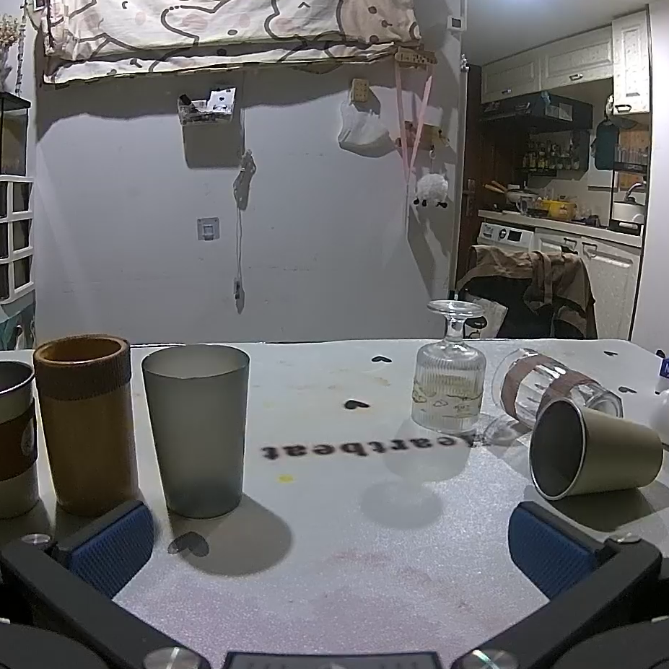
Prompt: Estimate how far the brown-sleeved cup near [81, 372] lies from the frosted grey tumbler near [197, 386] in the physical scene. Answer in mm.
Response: 79 mm

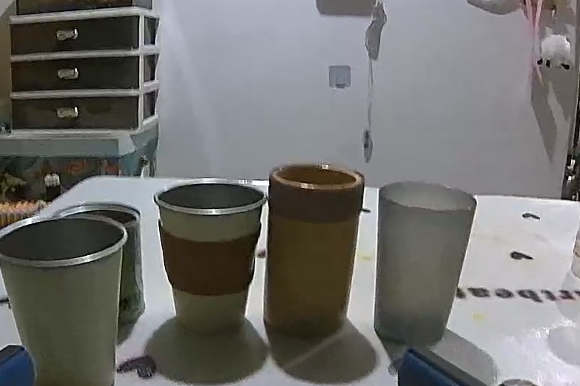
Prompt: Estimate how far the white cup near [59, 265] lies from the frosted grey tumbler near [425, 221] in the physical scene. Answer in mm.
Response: 241 mm

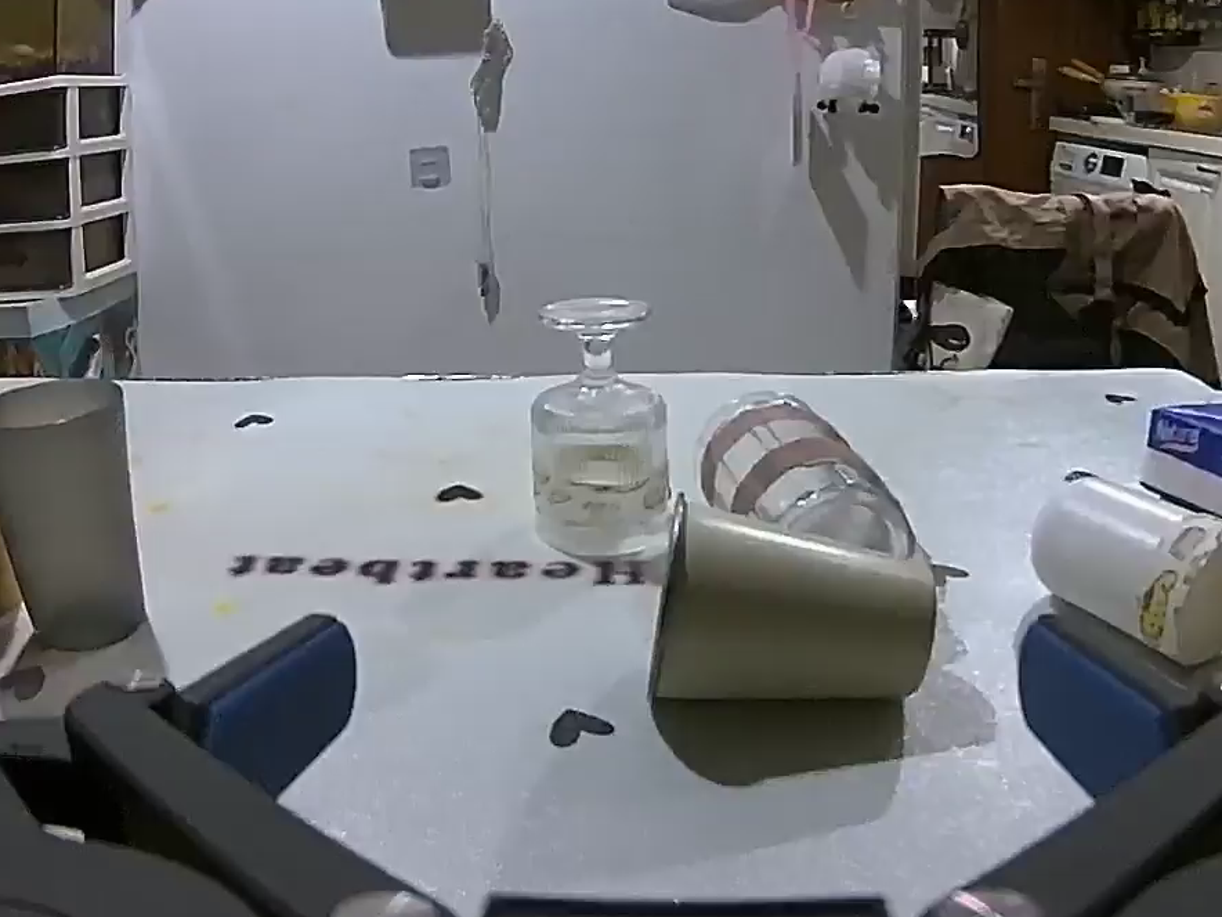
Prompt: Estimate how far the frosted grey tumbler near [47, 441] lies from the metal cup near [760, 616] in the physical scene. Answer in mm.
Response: 302 mm

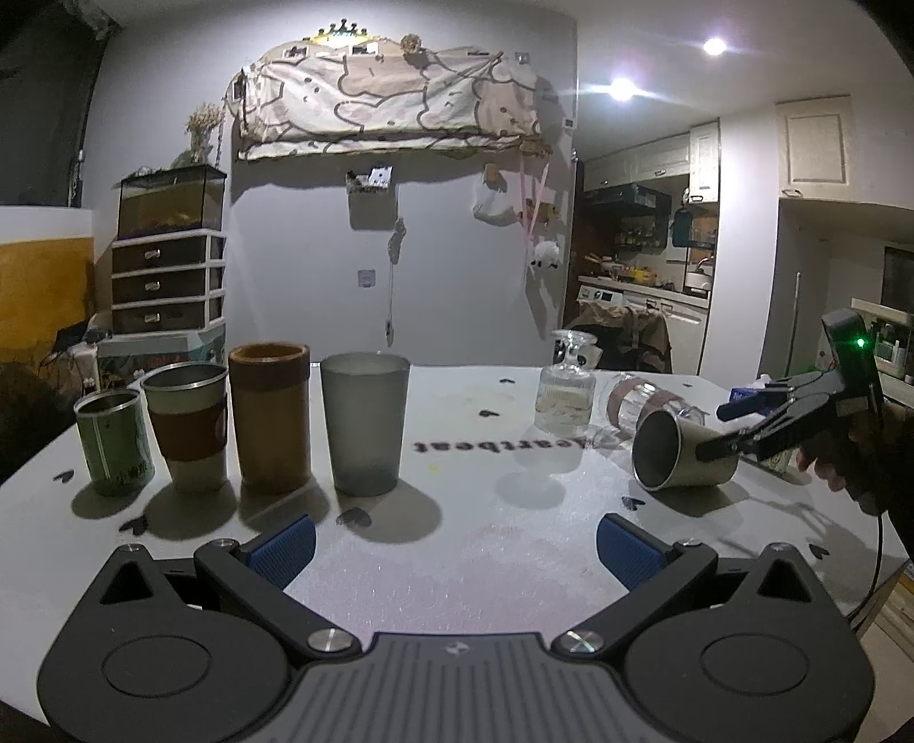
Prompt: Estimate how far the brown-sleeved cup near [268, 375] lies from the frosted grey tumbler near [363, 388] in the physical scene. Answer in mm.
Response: 77 mm

